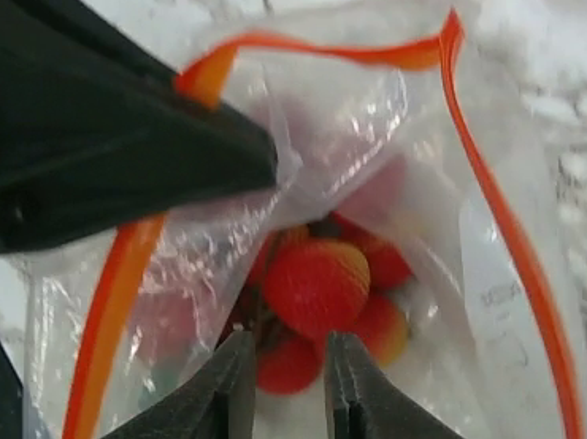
viewer distance to point [535, 35] = 267 millimeters.
point [207, 159] distance to camera = 175 millimeters.
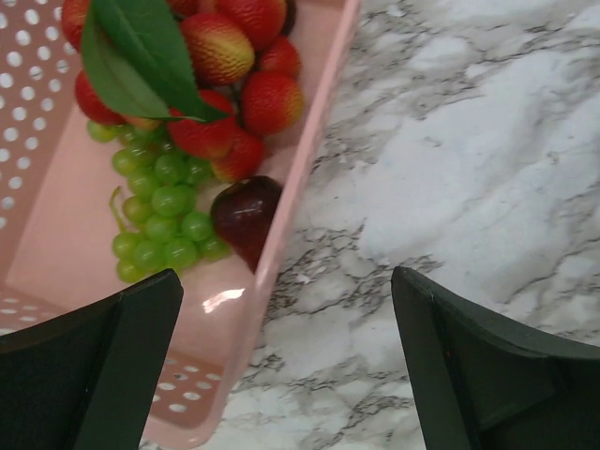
viewer distance to point [402, 133] = 254 millimeters.
point [309, 210] distance to camera = 253 millimeters.
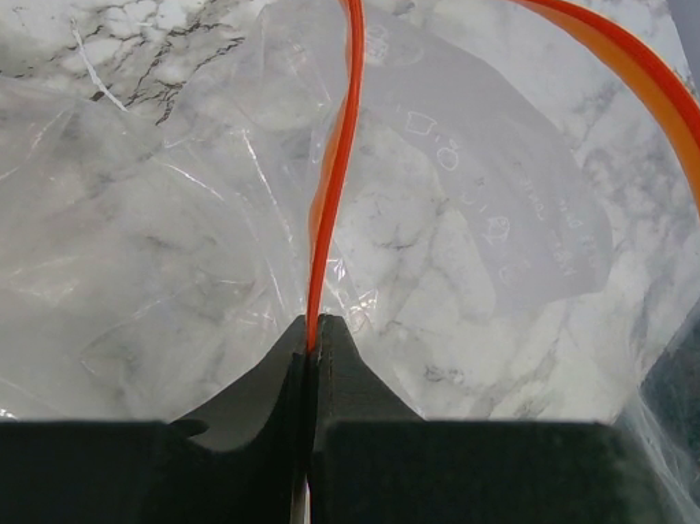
viewer distance to point [625, 178] = 437 millimeters.
point [523, 45] distance to camera = 374 millimeters.
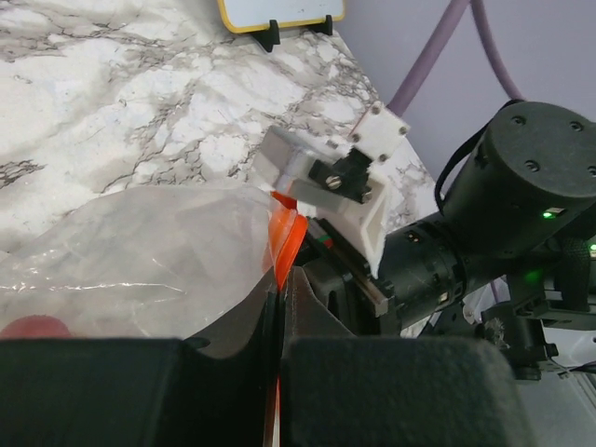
viewer distance to point [315, 157] = 150 millimeters.
point [500, 39] distance to camera = 552 millimeters.
